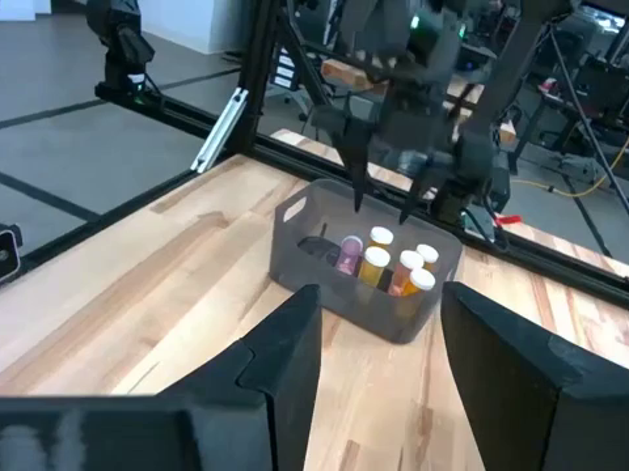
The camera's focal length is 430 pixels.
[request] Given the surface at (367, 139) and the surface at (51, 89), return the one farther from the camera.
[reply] the surface at (51, 89)
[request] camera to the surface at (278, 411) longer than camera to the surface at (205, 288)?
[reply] no
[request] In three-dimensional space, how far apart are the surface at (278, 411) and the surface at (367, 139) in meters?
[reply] 0.37 m
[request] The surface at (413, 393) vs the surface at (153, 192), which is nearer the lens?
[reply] the surface at (413, 393)
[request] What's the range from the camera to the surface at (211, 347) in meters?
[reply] 0.38 m
